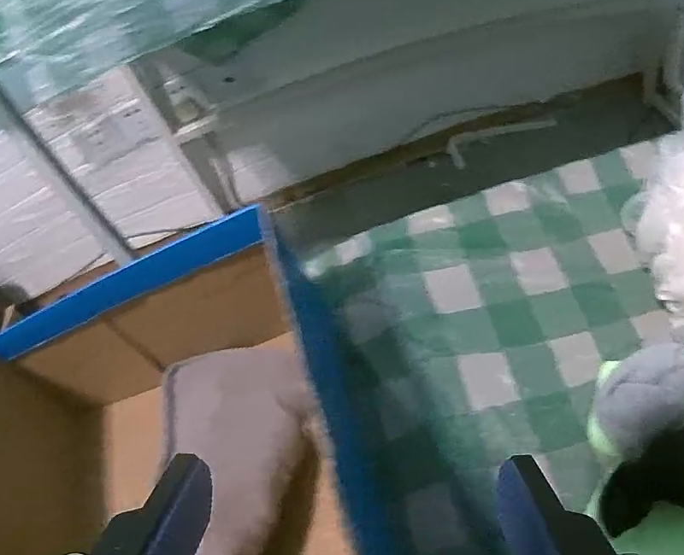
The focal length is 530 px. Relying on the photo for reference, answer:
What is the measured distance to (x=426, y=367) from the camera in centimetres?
30.0

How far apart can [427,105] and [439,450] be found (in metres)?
0.79

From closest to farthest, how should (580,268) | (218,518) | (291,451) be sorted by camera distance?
1. (218,518)
2. (291,451)
3. (580,268)

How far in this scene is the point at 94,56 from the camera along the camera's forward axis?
13.64 inches

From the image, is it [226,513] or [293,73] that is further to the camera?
[293,73]

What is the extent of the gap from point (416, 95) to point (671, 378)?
78.1 centimetres

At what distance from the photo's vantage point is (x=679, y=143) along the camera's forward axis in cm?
25.9

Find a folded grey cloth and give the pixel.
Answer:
[235,433]

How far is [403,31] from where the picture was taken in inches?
31.47

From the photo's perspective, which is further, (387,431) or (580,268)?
(580,268)

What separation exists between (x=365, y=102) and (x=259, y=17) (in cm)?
26.3

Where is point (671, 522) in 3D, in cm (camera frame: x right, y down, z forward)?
(17.2, 12.3, 21.1)

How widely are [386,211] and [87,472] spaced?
0.72m

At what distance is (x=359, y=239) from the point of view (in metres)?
0.38

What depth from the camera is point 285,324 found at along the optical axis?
0.35 meters

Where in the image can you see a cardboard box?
(346, 433)

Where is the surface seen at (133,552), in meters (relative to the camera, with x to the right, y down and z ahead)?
(-0.034, 0.044, 0.072)

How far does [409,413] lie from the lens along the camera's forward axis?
0.29 m

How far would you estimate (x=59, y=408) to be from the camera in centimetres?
35.1
